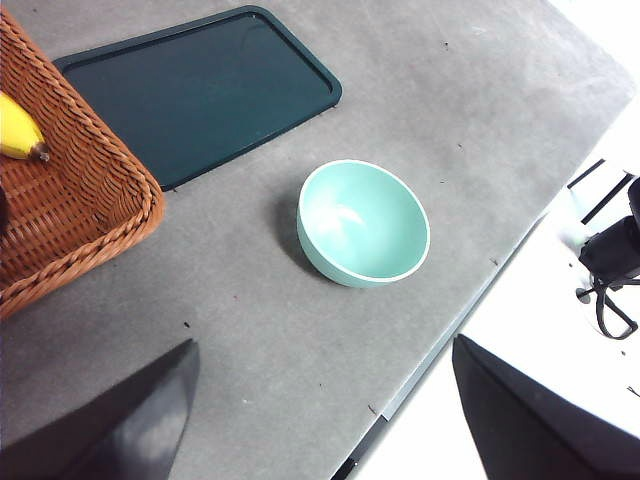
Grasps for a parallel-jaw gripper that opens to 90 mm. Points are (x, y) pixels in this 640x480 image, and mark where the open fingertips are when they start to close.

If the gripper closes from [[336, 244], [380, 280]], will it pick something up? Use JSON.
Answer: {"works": false, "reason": "too_narrow"}

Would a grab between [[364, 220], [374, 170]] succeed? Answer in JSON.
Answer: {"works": true}

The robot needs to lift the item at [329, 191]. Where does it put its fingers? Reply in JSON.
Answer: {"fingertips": [[365, 237], [430, 255]]}

